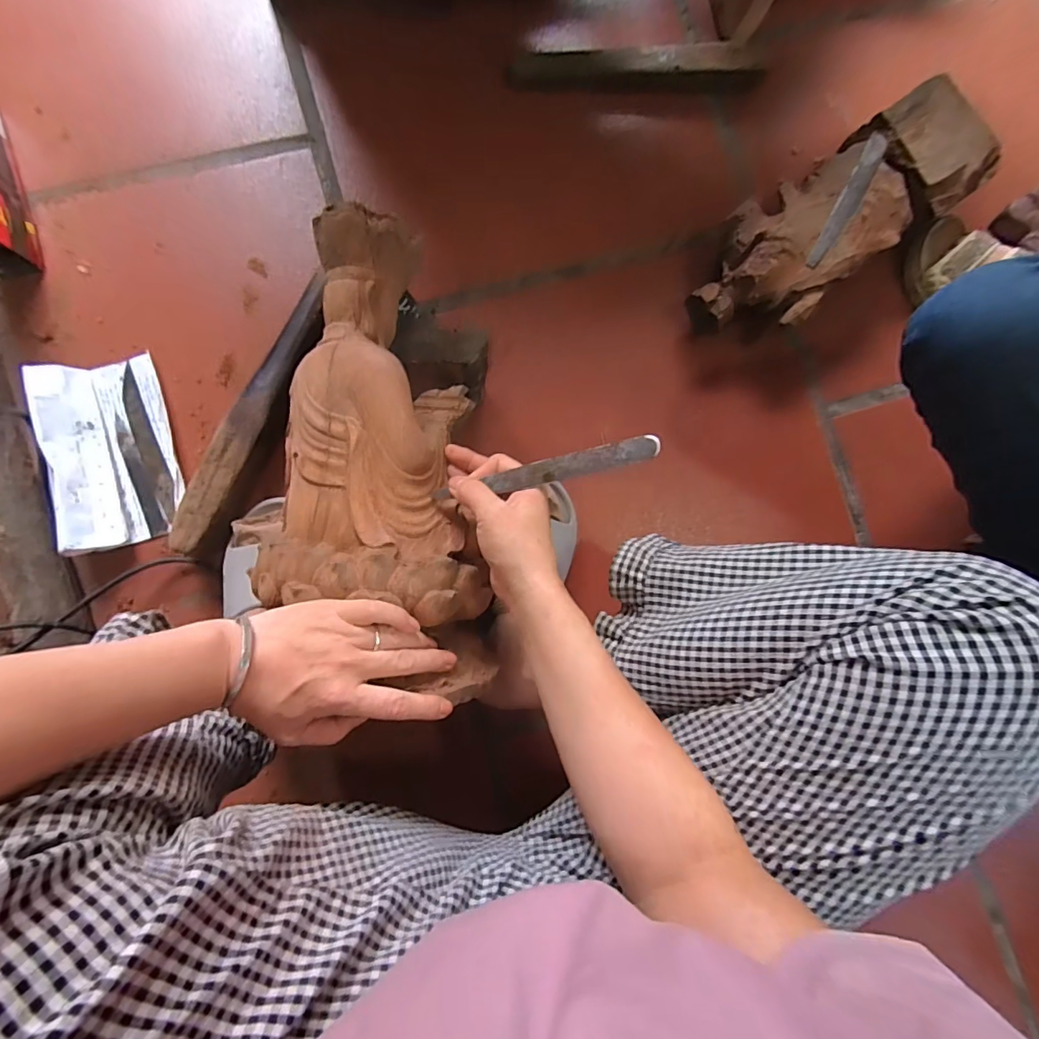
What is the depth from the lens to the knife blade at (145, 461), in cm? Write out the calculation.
Edge pixels: (121, 379), (172, 520)
Actual size across the line of sight ≈ 17.7 cm
Apparent size = √((172 - 121)² + (520 - 379)²) = 150 px
Focal length ≈ 500 px
Depth = focal length × actual size / apparent size = 500 × 17.7 / 150 = 59.0 cm
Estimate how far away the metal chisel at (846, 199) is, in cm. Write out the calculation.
Edge pixels: (882, 133), (814, 268)
Actual size across the line of sight ≈ 17.1 cm
Apparent size = √((882 - 814)² + (268 - 133)²) = 151 px
Depth = focal length × actual size / apparent size = 500 × 17.1 / 151 = 56.6 cm
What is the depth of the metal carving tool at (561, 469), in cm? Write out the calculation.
Edge pixels: (487, 487), (661, 444)
Actual size across the line of sight ≈ 13.6 cm
Apparent size = √((661 - 487)² + (487 - 444)²) = 179 px
Depth = focal length × actual size / apparent size = 500 × 13.6 / 179 = 38.0 cm
